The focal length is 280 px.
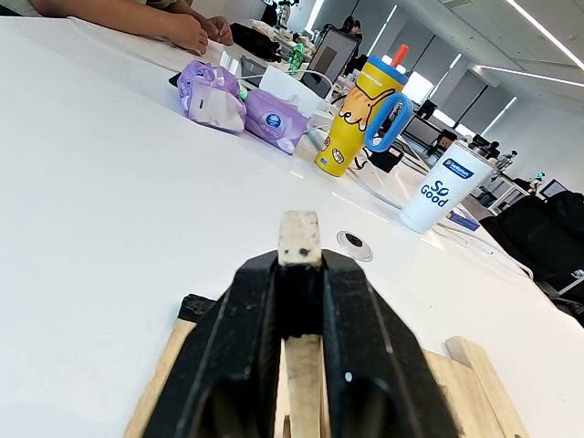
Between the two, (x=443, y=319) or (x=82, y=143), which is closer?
(x=82, y=143)

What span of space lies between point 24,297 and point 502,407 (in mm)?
364

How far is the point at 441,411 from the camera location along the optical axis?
4.6 centimetres

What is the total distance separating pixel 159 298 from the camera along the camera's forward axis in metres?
0.19

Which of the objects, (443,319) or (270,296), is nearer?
(270,296)

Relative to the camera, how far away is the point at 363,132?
0.52 m

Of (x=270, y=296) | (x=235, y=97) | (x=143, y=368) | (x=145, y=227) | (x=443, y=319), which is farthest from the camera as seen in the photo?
(x=235, y=97)

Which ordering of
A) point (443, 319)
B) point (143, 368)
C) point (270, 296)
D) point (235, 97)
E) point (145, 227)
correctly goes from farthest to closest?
point (235, 97), point (443, 319), point (145, 227), point (143, 368), point (270, 296)

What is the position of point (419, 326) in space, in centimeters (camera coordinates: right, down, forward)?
(13.8, 10.0, 31.5)

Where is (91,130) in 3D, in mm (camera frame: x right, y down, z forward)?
(-212, -111, 285)

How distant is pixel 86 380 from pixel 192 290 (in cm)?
8.0

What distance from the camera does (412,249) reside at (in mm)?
477

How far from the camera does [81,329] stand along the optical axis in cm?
15.2

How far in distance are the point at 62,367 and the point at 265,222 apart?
217mm

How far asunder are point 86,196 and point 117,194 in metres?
0.02

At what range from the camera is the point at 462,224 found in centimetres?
76.8

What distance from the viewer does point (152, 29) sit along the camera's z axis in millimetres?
616

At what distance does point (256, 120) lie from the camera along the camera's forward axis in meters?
0.51

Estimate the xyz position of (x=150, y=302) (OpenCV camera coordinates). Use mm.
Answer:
(-98, 42, 183)

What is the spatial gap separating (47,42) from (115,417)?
514 millimetres

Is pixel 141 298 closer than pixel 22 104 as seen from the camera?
Yes

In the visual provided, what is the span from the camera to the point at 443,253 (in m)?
0.54

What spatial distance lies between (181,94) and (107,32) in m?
0.28
